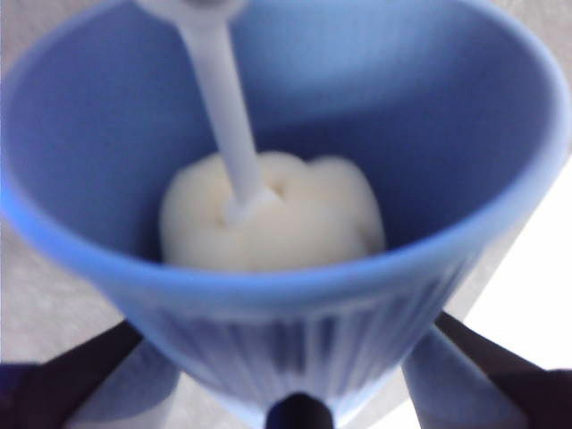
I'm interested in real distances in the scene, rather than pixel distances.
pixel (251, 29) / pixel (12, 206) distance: 68 mm
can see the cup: yes
